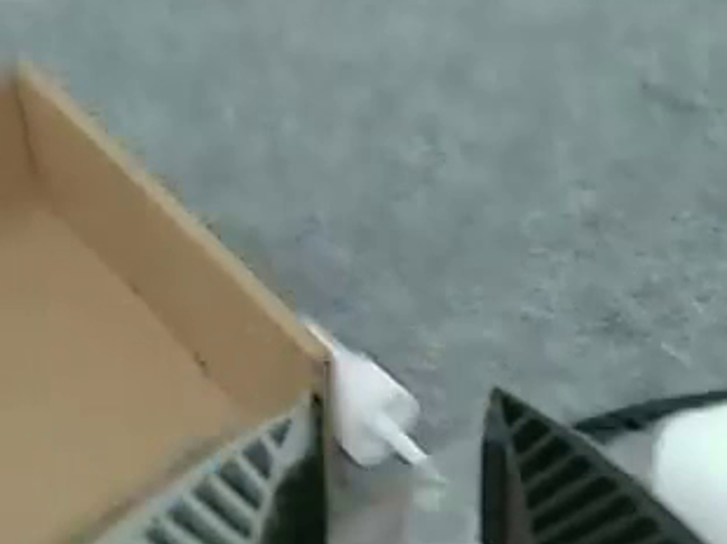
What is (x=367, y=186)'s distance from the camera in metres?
0.463

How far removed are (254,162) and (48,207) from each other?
8.8 centimetres

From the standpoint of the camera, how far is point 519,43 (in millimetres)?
531

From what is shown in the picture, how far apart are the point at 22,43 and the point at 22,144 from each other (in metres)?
0.122

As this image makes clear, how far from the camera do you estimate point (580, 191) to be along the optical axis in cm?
45.7

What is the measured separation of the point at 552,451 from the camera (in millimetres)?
119

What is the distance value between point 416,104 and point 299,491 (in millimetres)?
398

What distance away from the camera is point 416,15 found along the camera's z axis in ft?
1.801

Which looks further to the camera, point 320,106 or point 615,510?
point 320,106

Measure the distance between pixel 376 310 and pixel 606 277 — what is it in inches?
3.72

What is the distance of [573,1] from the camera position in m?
0.554

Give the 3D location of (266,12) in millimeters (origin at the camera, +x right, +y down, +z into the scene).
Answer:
(-50, -134, 551)

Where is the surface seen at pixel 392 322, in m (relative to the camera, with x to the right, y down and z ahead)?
(0.011, 0.020, 0.411)

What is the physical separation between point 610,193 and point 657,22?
13.7cm

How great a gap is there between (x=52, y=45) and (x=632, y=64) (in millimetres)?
288

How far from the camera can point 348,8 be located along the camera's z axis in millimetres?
554

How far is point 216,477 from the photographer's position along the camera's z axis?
0.111m

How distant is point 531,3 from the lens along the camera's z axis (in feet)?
1.820

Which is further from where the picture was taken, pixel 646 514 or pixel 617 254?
pixel 617 254

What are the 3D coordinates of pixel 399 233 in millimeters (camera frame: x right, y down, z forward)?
(15, -16, 444)

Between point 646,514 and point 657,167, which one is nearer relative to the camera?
point 646,514
